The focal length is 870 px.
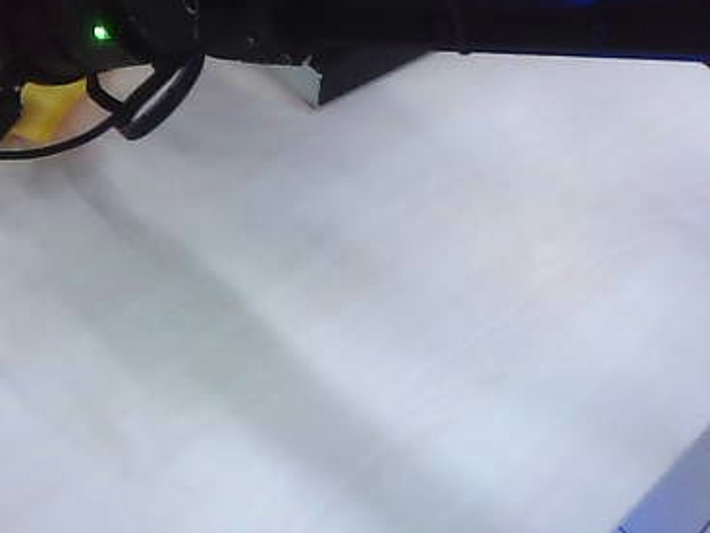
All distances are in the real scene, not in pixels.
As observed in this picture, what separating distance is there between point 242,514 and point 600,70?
45.8 cm

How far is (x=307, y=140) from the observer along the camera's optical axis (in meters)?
0.59

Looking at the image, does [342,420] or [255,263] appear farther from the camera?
[255,263]

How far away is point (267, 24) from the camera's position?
1.152 feet

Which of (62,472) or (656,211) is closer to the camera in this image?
(62,472)

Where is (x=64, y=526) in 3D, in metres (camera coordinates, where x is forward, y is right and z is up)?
(0.404, -0.136, -0.122)

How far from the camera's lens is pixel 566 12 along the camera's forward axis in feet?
0.98

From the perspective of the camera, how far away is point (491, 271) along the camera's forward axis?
1.808ft

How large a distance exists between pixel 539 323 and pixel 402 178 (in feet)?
0.43

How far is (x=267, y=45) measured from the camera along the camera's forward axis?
35.9 cm

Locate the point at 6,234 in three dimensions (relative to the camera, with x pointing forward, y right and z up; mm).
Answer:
(493, -198, 18)

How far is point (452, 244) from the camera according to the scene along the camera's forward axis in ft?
1.83

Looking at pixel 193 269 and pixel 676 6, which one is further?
pixel 193 269

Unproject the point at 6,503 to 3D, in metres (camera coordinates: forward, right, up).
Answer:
(0.405, -0.164, -0.111)

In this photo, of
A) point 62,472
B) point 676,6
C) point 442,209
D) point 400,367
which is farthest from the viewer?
point 442,209

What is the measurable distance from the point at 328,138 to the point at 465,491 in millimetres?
256

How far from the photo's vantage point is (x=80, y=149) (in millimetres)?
541

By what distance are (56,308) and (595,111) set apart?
1.365 feet

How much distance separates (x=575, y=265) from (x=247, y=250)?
0.694ft

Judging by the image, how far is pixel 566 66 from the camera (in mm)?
691

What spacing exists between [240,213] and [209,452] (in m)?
0.16

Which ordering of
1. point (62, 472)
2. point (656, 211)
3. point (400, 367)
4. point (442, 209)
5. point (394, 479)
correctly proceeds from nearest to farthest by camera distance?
point (62, 472) < point (394, 479) < point (400, 367) < point (442, 209) < point (656, 211)

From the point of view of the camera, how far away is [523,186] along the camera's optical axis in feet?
1.98
